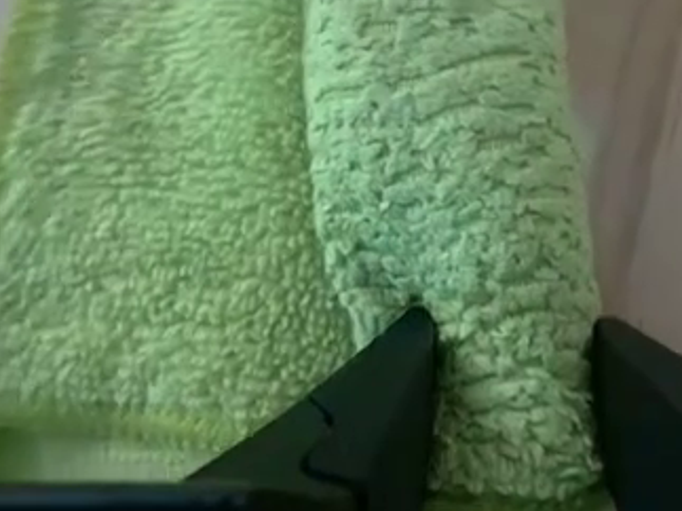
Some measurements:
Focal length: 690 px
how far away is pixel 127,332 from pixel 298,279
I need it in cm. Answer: 3.0 centimetres
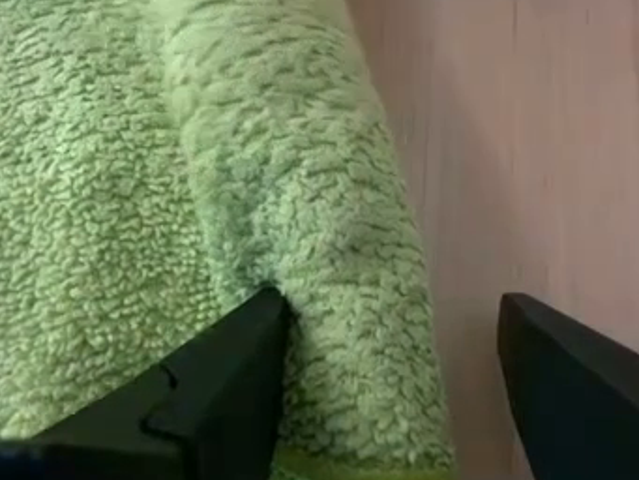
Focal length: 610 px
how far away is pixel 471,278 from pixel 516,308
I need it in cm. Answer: 1.4 centimetres
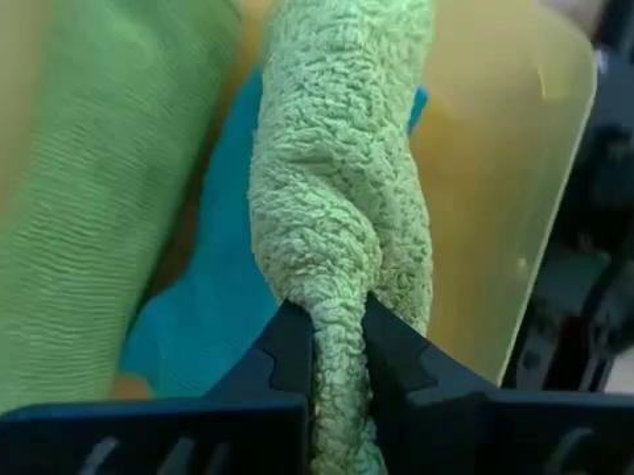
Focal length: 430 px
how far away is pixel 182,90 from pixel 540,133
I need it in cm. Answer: 15.7 centimetres
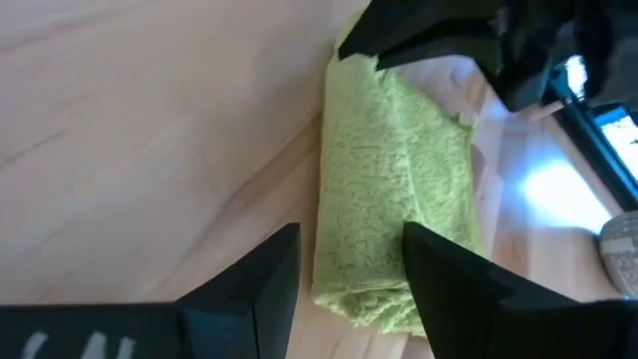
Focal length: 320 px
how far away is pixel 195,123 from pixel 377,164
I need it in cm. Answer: 7.1 centimetres
